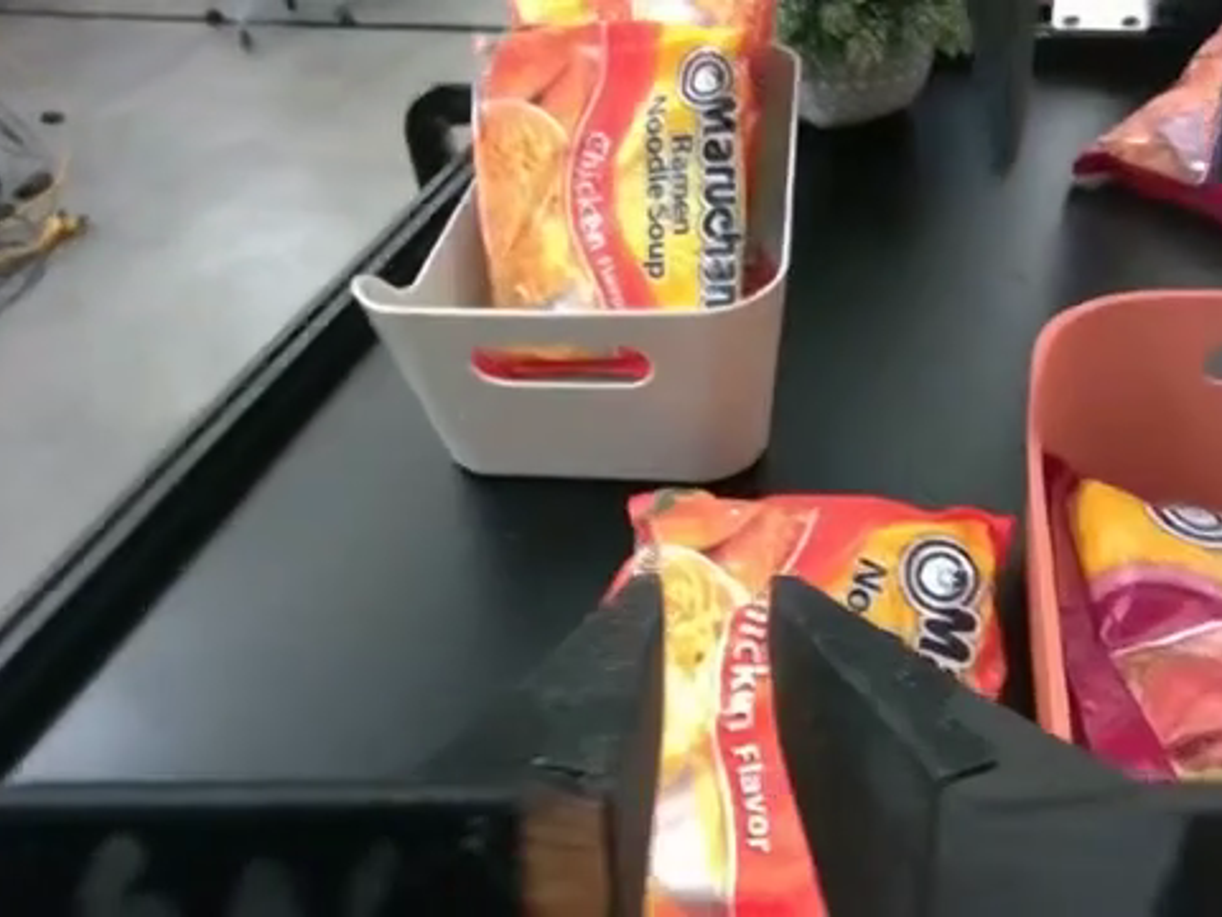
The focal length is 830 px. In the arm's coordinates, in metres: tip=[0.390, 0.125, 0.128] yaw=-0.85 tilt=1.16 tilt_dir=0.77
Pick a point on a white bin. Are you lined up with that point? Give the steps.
White bin: at (675, 424)
Going straight down, the gripper lands at: (744, 886)
Gap right in the picture ~ -0.010 m
Gap up in the picture ~ 0.138 m
Picture right, in the arm's axes = (cos(yaw), sin(yaw)) = (cos(-0.85), sin(-0.85)) = (0.660, -0.751)
Picture up, in the arm's axes = (-sin(yaw), cos(yaw)) = (0.751, 0.660)
Move = gap right * picture right + gap up * picture up = -0.010 * (0.660, -0.751) + 0.138 * (0.751, 0.660) = (0.097, 0.099) m
Goal = tip + move = (0.390, 0.125) + (0.097, 0.099) = (0.487, 0.224) m
Distance to move = sqrt(0.097**2 + 0.099**2) = 0.139 m
Lined up (within 0.02 m)? 0.139 >= 0.02, so no
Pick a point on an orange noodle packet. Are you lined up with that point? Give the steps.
Orange noodle packet: at (614, 103)
Going straight down, the gripper lands at: (744, 886)
Gap right in the picture ~ -0.024 m
Gap up in the picture ~ 0.256 m
Picture right, in the arm's axes = (cos(yaw), sin(yaw)) = (cos(-0.85), sin(-0.85)) = (0.660, -0.751)
Picture up, in the arm's axes = (-sin(yaw), cos(yaw)) = (0.751, 0.660)
Move = gap right * picture right + gap up * picture up = -0.024 * (0.660, -0.751) + 0.256 * (0.751, 0.660) = (0.176, 0.187) m
Goal = tip + move = (0.390, 0.125) + (0.176, 0.187) = (0.566, 0.312) m
Distance to move = sqrt(0.176**2 + 0.187**2) = 0.257 m
Lined up (within 0.02 m)? 0.257 >= 0.02, so no
